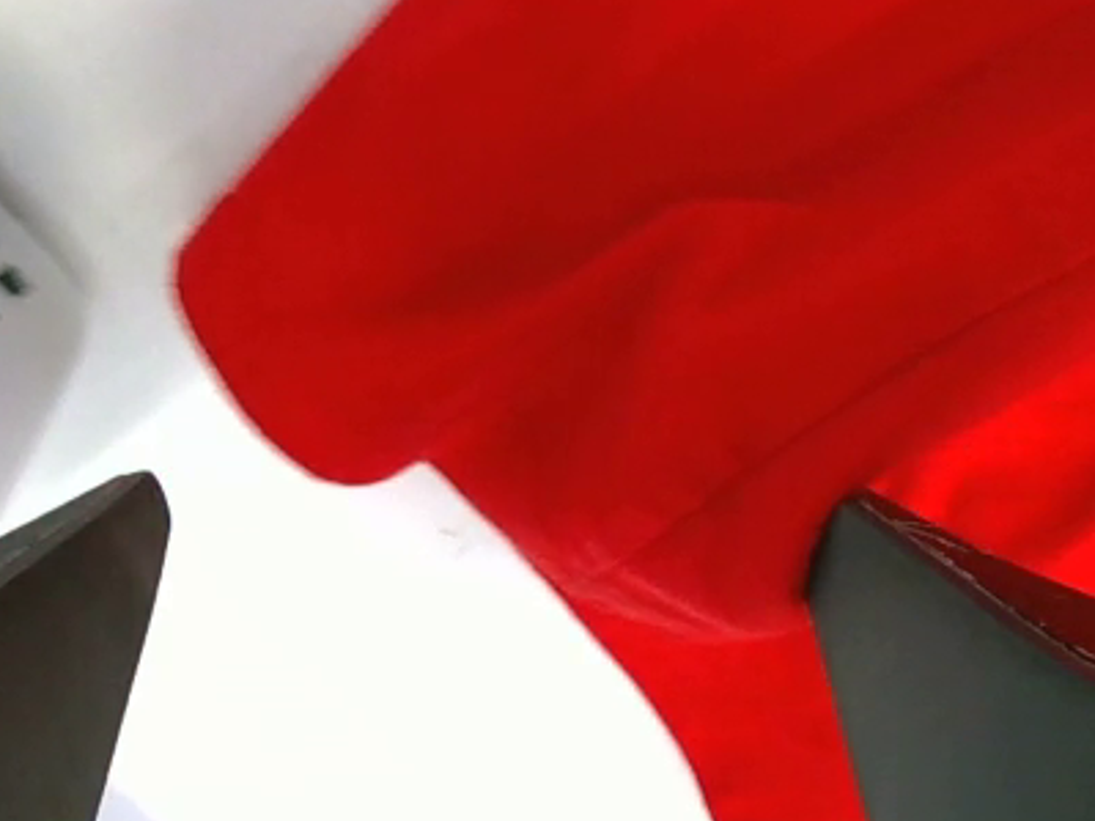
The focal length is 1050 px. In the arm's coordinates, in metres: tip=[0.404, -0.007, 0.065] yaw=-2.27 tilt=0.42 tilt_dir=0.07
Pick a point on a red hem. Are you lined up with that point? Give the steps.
Red hem: at (723, 599)
Spot straight below the gripper: (481, 419)
Offset right in the image ≈ 0.040 m
Offset up in the image ≈ -0.009 m
Image right, in the arm's axes = (cos(yaw), sin(yaw)) = (cos(-2.27), sin(-2.27)) = (-0.644, -0.765)
Image up, in the arm's axes = (-sin(yaw), cos(yaw)) = (0.765, -0.644)
Move = offset right × image right + offset up × image up = 0.040 × (-0.644, -0.765) + (-0.009) × (0.765, -0.644) = (-0.033, -0.025) m
Target = tip + move = (0.404, -0.007) + (-0.033, -0.025) = (0.371, -0.032) m
Length of the move = √((-0.033)² + (-0.025)²) = 0.041 m
Lined up (within 0.02 m)? 0.041 ≥ 0.02, so no
